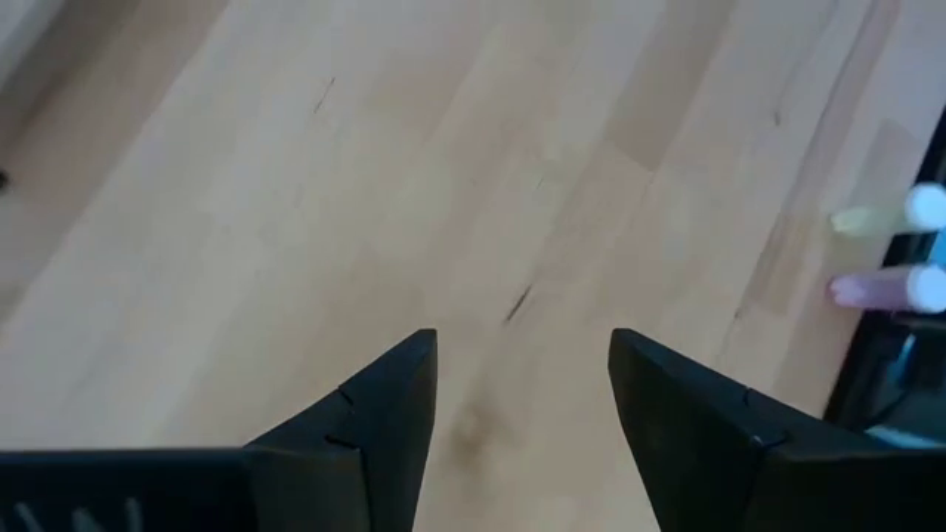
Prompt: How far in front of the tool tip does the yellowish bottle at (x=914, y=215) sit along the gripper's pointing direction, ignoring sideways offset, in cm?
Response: 18

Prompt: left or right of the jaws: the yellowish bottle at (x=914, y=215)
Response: right

